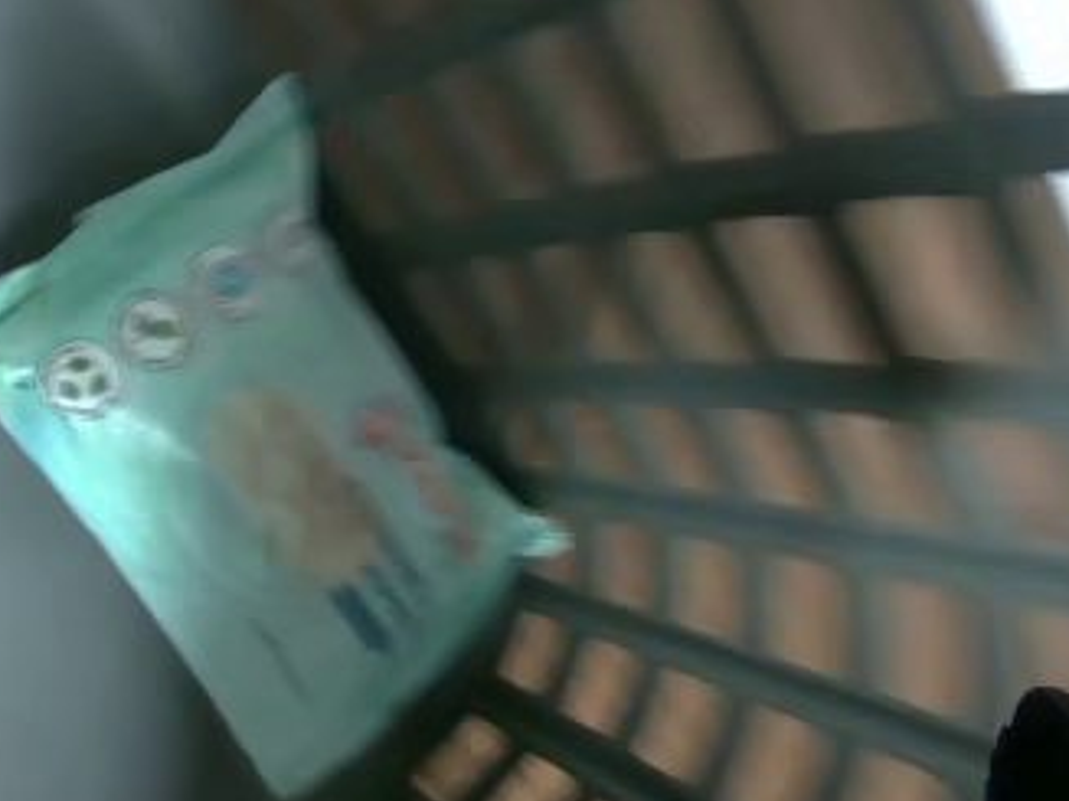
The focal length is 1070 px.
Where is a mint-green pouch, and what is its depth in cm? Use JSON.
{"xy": [178, 354], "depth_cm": 19.4}
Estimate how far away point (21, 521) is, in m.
0.207
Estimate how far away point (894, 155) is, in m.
0.126
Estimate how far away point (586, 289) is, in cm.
18.5
